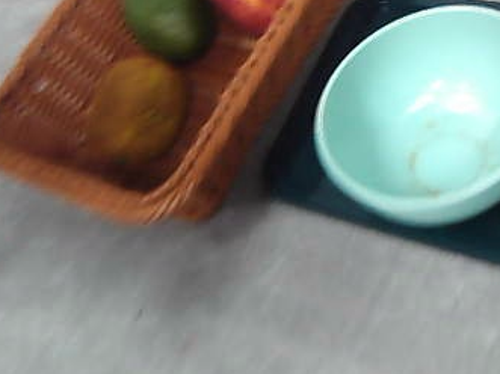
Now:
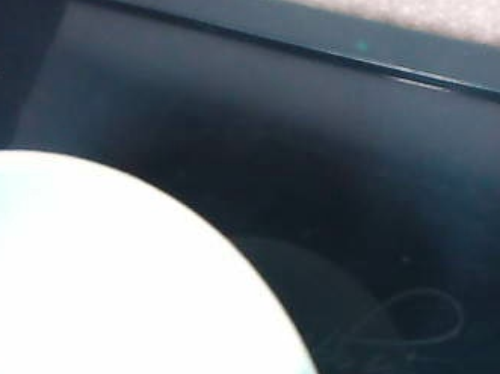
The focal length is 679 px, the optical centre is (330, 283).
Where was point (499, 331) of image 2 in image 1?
out of view
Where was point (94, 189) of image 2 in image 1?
[471, 24]
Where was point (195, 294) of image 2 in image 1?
[487, 86]
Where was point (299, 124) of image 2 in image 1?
out of view
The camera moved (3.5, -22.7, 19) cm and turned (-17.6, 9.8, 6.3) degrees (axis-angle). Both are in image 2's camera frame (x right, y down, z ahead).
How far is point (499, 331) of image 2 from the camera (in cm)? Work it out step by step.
In image 1: out of view, so can't triangulate
Estimated depth ≈ 15.1 cm
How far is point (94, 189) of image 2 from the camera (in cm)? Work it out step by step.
In image 1: (471, 24)
Lens distortion: small
With the camera's turn undone = (471, 24) rotated by (17.6, -9.8, -6.3) degrees = (321, -259)
Shift in y = -259 - 189 = -448 px
Pixels from centre = -259 - 283 = -542 px
Depth = (focal length × move down - pixels from centre × move ahead) / shift = (679 × (-22.7) - (-542) × 19) / (-448) = (-15413.3 - (-10298)) / (-448) = -5115.3 / (-448) = 11.4 cm
